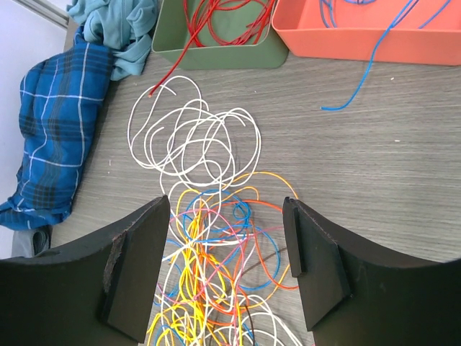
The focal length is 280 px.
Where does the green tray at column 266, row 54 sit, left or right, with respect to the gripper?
right

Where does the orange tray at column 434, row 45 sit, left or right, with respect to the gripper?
right

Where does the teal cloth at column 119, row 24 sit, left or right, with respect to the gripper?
left

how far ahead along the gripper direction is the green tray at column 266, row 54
22.4 cm

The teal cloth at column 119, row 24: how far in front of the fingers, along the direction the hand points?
39.6 cm

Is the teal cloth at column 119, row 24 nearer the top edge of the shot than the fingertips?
yes

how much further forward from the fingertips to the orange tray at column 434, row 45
14.8 cm

